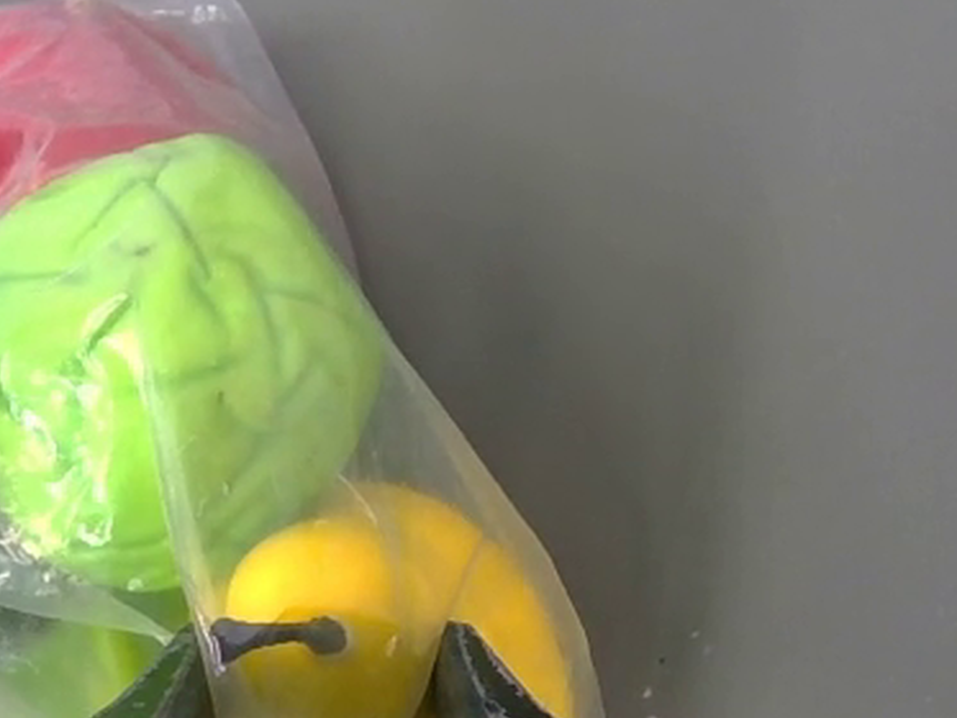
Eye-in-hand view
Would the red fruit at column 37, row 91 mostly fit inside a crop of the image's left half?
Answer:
Yes.
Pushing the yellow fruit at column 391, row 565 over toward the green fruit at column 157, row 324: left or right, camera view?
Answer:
Left.
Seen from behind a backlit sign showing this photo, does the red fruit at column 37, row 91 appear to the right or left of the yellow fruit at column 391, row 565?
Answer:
Right.
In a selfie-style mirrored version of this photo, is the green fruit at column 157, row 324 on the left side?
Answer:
No.
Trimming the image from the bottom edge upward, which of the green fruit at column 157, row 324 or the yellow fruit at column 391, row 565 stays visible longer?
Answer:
The green fruit.
